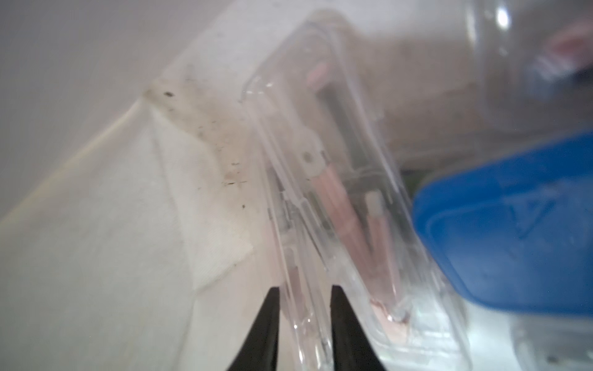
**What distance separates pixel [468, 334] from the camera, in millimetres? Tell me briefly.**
Pixel [468, 334] appears at a camera distance of 99 mm.

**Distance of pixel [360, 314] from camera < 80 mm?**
no

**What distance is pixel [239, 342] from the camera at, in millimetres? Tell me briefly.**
The depth at pixel [239, 342] is 165 mm.

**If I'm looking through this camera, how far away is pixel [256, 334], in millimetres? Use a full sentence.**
From where the picture was taken, pixel [256, 334] is about 68 mm away.

